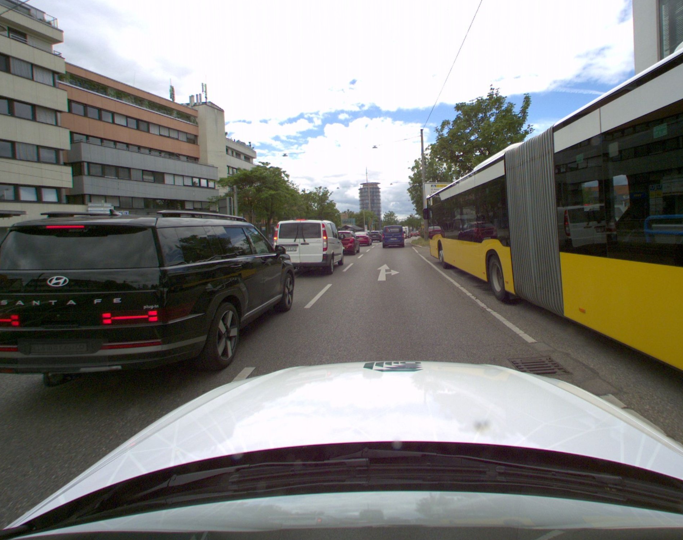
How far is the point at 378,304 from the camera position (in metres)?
7.30

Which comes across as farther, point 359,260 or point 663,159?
point 359,260

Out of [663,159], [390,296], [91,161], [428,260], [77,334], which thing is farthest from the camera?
[91,161]

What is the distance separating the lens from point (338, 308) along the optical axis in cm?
726

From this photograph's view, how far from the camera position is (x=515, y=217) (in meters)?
5.51

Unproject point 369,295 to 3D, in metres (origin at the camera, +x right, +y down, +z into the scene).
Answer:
(0.70, 0.57, 8.32)

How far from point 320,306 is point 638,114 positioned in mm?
5884

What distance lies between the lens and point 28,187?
3631 cm

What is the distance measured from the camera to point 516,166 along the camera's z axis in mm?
5327

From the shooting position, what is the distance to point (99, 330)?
3270mm

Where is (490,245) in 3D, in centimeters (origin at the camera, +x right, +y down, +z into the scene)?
(316, -50, 702)

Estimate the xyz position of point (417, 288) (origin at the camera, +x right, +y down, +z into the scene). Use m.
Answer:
(1.99, 0.46, 8.85)

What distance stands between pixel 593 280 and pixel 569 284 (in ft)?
1.73

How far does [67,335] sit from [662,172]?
788 cm

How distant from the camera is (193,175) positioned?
2301 inches

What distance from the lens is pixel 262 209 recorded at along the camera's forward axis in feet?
192

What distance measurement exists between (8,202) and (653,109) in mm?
45743

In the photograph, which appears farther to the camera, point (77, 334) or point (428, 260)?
point (428, 260)

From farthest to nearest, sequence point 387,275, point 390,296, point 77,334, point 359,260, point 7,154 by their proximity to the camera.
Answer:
point 7,154 → point 359,260 → point 387,275 → point 390,296 → point 77,334

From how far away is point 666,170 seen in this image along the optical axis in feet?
16.1

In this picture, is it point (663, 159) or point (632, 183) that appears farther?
point (632, 183)

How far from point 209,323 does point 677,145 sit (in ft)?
20.5

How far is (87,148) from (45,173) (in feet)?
30.4
